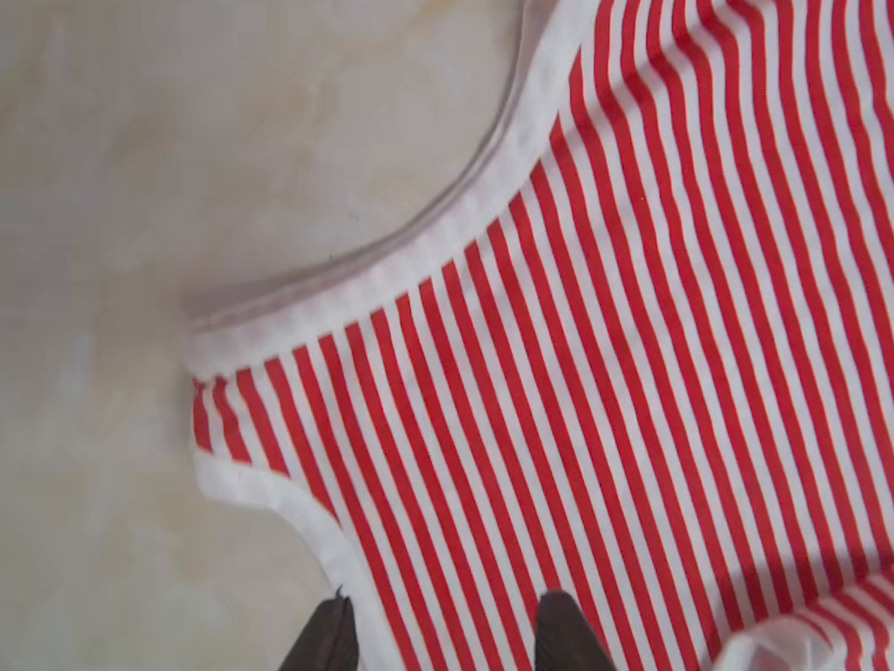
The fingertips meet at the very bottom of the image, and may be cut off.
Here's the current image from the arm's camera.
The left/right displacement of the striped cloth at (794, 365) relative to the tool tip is 12.5 cm right.
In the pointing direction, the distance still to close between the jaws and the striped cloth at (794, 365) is 10.6 cm.
